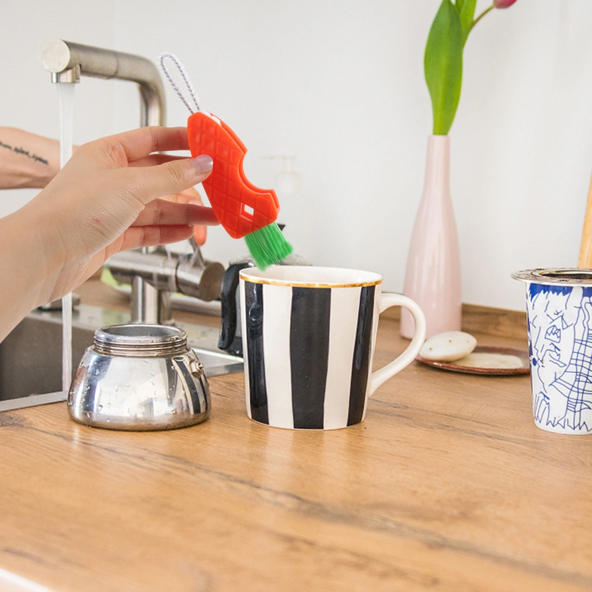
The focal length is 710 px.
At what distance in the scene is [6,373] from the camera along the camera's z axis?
1.16 m

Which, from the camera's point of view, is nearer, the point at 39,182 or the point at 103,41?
the point at 39,182

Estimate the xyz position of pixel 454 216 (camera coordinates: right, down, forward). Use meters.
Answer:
(0.24, -0.12, 1.07)

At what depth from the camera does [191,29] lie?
4.51 ft

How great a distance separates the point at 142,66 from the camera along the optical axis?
3.10ft

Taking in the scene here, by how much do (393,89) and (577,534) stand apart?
87cm

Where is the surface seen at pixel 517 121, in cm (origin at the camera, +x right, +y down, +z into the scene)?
(33, -26, 104)

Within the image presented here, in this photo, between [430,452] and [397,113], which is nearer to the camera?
[430,452]

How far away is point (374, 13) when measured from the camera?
115 cm

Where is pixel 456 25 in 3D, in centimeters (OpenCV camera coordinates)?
(21, -36, 95)

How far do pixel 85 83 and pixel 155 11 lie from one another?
0.67ft

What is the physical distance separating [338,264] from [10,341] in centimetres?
56

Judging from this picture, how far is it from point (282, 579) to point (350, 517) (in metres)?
0.08

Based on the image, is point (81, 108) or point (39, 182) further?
point (81, 108)

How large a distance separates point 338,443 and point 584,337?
219mm

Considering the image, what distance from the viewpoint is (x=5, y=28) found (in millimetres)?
1282

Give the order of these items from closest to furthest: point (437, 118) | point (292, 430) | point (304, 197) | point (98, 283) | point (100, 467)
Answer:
1. point (100, 467)
2. point (292, 430)
3. point (437, 118)
4. point (304, 197)
5. point (98, 283)

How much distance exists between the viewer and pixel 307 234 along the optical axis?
120 centimetres

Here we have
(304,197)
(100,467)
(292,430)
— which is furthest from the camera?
(304,197)

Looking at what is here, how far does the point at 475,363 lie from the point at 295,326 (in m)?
0.35

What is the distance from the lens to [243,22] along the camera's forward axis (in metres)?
1.30

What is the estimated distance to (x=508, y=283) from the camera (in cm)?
108

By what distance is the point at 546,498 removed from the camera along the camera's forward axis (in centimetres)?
47
